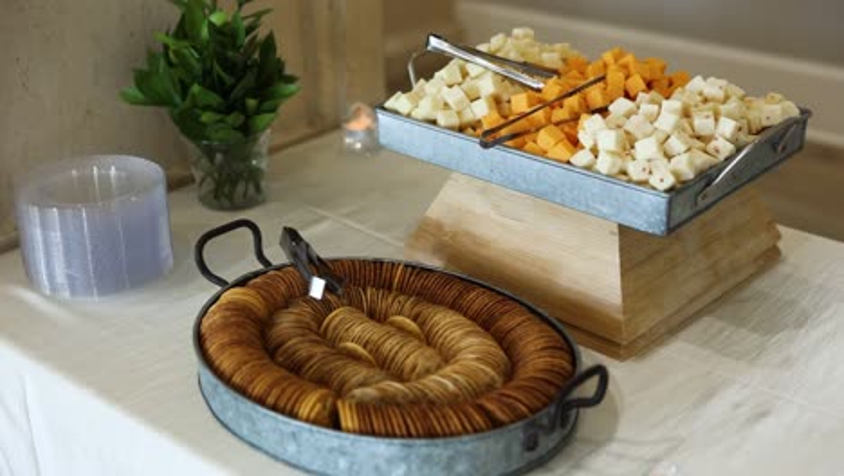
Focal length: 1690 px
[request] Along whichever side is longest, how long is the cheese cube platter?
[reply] 0.4 m
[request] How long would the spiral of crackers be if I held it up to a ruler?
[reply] 0.3 m
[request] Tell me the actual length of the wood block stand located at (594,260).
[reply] 0.4 m
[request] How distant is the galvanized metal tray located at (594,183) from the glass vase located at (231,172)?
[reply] 0.5 m
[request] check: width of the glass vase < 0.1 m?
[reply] yes
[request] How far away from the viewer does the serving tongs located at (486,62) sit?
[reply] 1.7 m
